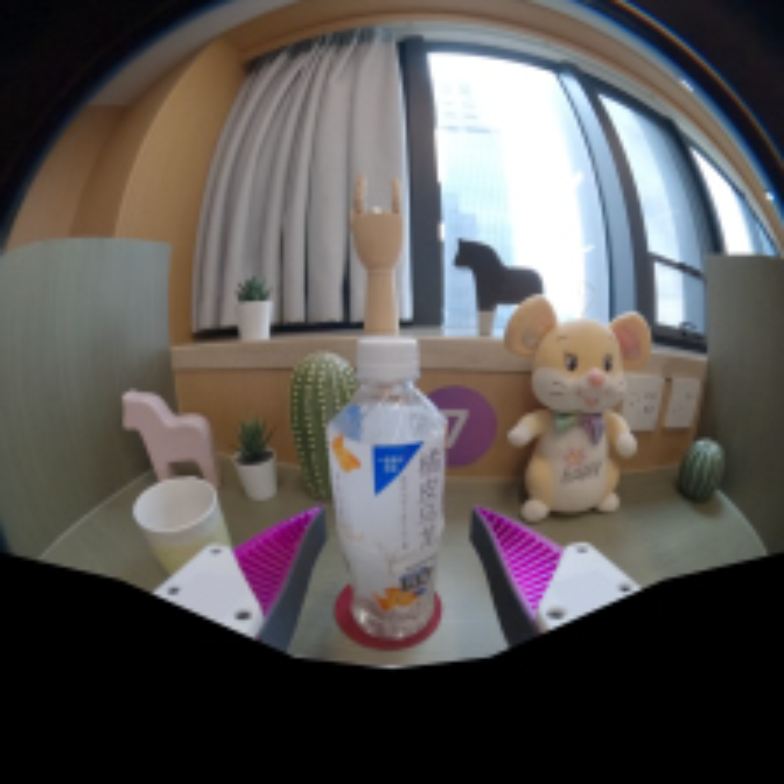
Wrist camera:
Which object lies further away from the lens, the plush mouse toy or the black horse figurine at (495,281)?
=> the black horse figurine
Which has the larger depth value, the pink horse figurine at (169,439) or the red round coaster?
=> the pink horse figurine
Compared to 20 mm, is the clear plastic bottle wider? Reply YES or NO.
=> YES
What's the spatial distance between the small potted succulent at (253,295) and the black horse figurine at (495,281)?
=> 367 mm
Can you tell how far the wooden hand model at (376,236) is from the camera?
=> 447 mm
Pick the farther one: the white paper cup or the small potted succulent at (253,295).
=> the small potted succulent
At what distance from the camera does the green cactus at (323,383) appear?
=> 338 mm
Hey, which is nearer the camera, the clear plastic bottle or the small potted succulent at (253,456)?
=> the clear plastic bottle
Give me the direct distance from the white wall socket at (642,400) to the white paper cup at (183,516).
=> 616 mm
